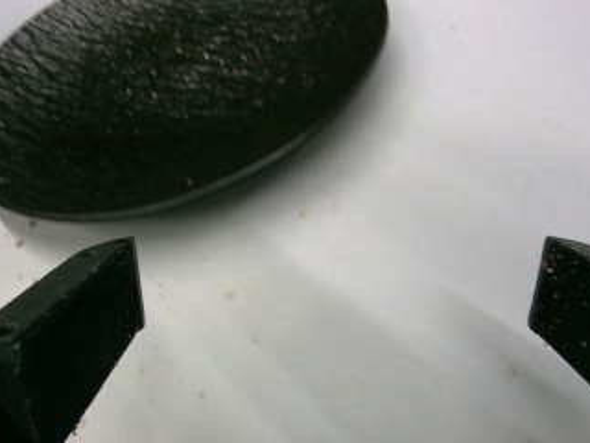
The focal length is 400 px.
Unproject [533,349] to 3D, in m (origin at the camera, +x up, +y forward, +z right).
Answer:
(-0.035, 0.109, 0.066)

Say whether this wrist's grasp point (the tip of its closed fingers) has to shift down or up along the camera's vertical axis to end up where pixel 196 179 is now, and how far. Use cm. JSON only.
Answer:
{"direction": "up", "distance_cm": 2.1}

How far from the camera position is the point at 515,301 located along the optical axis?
118mm

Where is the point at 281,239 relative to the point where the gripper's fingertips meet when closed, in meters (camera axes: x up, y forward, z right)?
(0.000, 0.033, -0.015)

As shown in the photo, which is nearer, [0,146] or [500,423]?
[500,423]

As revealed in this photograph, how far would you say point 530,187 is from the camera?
13.8cm

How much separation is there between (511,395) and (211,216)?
0.374 ft

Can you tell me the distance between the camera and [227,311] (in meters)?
0.132

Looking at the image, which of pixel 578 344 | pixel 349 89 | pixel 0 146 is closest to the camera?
pixel 578 344

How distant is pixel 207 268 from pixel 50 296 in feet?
0.256

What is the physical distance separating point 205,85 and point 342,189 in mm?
87

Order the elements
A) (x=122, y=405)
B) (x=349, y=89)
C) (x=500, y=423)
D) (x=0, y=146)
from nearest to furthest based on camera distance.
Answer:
(x=500, y=423)
(x=122, y=405)
(x=349, y=89)
(x=0, y=146)

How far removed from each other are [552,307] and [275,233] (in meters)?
0.090

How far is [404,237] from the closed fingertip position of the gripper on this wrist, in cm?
3.7

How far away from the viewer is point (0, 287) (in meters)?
0.155

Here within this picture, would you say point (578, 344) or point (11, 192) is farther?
point (11, 192)

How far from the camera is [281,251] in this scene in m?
0.142

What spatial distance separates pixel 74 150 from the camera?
0.175m

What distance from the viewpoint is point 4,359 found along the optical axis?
0.055 meters

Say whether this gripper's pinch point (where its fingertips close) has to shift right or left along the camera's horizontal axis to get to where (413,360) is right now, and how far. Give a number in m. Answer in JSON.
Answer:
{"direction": "right", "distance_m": 0.024}

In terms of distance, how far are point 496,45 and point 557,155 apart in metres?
0.070

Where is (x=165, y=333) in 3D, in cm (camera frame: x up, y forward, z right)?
(-3.7, 13.2, -4.3)

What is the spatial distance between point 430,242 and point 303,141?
0.180ft

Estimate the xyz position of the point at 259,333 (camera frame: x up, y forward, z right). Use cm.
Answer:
(-3.5, 12.6, -1.1)

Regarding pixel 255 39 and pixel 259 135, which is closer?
pixel 259 135

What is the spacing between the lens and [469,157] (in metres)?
0.150

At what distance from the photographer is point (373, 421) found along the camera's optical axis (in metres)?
0.107
